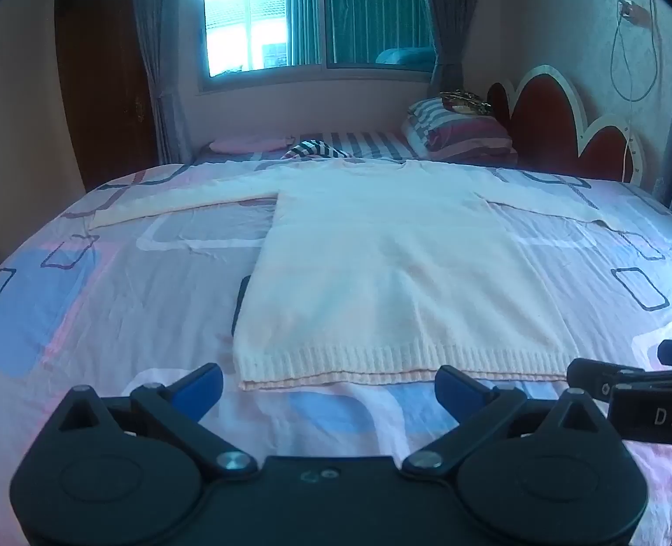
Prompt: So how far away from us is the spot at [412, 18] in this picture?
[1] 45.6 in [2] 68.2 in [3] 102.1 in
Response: 2

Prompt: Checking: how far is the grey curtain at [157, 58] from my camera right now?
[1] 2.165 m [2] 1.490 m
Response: 2

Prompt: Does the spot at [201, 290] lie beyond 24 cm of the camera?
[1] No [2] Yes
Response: 2

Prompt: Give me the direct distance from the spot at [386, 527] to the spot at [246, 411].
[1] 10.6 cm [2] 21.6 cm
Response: 2

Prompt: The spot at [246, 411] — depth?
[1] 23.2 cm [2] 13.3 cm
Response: 1

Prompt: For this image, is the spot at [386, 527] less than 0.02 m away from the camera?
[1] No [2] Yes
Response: 1

